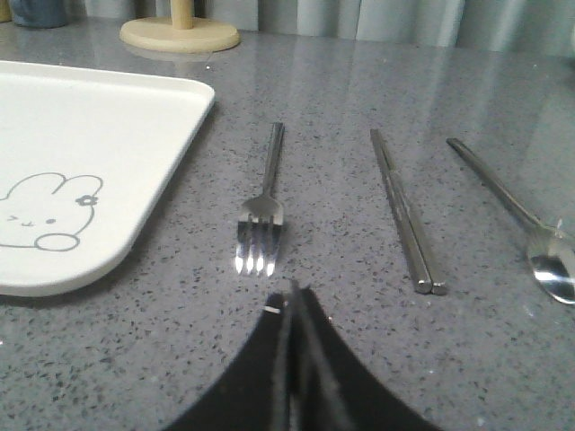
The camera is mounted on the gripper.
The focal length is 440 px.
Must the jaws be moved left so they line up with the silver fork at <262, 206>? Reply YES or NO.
YES
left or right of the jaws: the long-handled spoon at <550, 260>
right
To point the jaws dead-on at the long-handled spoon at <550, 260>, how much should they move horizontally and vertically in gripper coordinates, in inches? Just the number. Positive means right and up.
[5.4, -1.6]
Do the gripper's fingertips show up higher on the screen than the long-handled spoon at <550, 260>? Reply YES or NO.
NO
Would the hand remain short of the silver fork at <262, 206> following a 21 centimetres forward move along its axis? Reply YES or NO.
NO
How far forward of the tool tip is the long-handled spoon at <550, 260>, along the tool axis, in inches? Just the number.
4.5
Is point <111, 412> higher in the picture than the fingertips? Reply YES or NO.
NO
